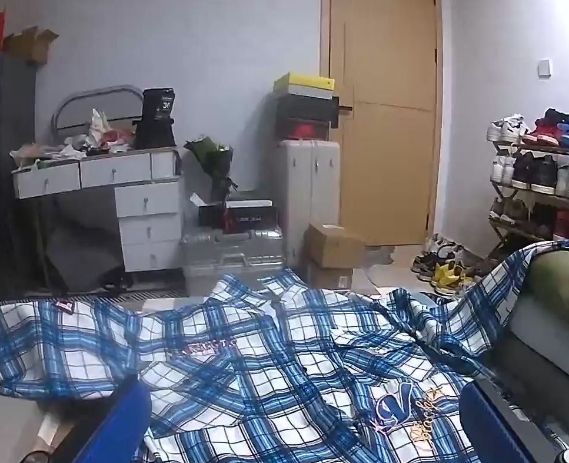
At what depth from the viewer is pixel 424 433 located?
31.0cm

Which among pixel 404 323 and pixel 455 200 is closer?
pixel 404 323

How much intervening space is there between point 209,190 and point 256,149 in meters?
0.550

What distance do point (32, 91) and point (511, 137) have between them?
2.506 meters

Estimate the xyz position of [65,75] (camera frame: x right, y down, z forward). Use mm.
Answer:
(-1272, -951, 1692)

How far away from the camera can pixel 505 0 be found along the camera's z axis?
1484 mm

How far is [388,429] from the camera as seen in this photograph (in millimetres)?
319

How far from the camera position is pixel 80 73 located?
1.714m

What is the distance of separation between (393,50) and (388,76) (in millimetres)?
182

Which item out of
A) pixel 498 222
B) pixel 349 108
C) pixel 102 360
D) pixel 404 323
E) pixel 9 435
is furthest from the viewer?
pixel 349 108

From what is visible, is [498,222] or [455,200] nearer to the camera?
[498,222]

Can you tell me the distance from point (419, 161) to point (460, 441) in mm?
2262

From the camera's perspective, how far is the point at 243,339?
0.468 metres

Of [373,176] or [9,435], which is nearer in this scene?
[9,435]

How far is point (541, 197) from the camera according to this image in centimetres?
122.9

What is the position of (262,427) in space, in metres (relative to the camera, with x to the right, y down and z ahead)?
(-0.024, 0.199, 0.330)

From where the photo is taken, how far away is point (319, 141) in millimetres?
1707

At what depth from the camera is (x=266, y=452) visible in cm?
29.8

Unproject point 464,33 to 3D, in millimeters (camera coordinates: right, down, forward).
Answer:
(1139, -1341, 1908)

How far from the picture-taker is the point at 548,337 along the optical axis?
14.46 inches

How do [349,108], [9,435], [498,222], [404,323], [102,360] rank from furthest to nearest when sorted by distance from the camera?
[349,108], [498,222], [404,323], [102,360], [9,435]

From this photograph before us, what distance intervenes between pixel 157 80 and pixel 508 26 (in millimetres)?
1994

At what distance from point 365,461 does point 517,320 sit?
0.312 m
